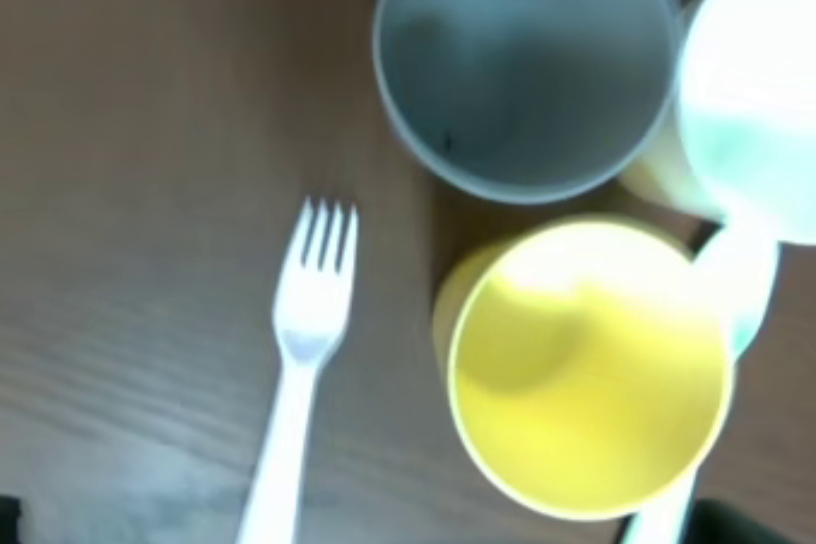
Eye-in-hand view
In an image editor, if I drag the gripper horizontally until it overlaps the grey cup, which direction, right or left, do I drag? Answer: Right
Which side of the gripper, left or right, faces away from the grey cup in the camera image? Answer: Left
